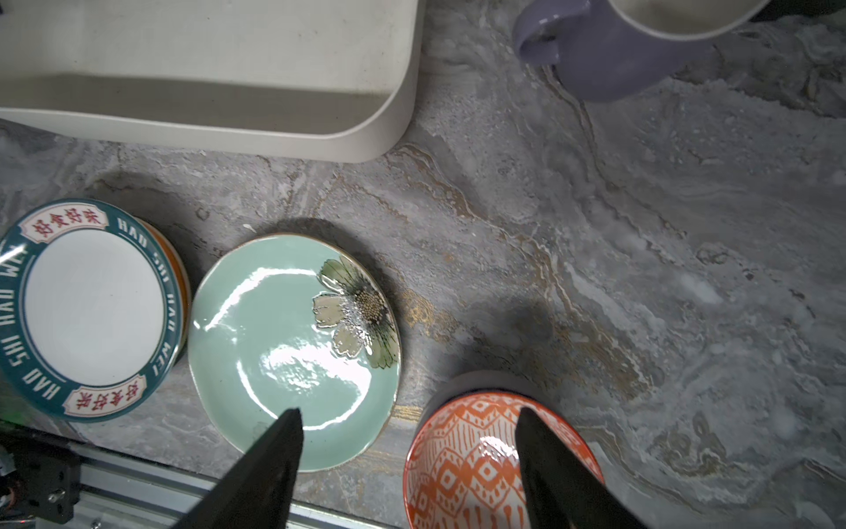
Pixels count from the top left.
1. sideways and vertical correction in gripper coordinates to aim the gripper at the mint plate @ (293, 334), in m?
left: 0.105; down: 0.097
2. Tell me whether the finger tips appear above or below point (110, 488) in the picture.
above
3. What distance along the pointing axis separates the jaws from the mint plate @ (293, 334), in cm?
15.6
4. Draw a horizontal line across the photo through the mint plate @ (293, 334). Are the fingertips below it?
yes
